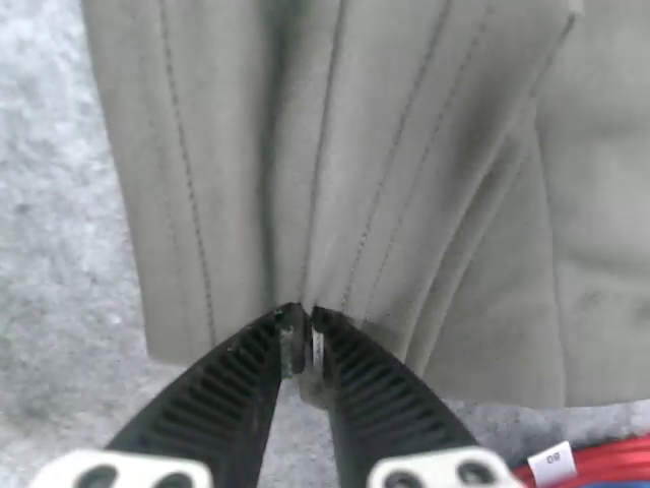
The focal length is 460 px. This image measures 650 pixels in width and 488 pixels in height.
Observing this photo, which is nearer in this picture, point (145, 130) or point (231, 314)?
point (145, 130)

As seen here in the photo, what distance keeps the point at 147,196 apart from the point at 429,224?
65 millimetres

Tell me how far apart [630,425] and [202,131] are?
6.77 inches

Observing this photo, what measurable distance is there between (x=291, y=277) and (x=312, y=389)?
1.43 inches

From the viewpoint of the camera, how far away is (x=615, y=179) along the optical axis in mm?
116

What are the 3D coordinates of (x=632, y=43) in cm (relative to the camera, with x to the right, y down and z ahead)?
(6.7, -4.5, 10.2)

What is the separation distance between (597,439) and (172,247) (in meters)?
0.159

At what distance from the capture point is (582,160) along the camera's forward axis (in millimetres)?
114

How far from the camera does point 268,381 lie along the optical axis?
106 millimetres

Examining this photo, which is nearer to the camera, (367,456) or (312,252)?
(367,456)

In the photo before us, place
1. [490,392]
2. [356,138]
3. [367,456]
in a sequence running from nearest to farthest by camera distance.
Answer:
1. [367,456]
2. [356,138]
3. [490,392]

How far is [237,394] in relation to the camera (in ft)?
0.307

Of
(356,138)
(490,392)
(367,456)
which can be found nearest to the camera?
(367,456)

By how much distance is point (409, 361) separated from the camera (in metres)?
0.129

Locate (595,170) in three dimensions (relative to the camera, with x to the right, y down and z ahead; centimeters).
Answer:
(6.5, -1.9, 11.5)

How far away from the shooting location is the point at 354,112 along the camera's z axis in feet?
0.323

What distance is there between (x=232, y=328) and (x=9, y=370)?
0.056 meters

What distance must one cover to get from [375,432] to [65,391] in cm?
8.7

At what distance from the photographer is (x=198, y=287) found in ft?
0.375

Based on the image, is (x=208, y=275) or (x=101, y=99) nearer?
(x=101, y=99)

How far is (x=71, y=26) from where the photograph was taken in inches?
3.39

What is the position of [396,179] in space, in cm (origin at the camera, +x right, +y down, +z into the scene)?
(1.4, -1.5, 10.6)

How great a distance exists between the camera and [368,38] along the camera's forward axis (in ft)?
0.304
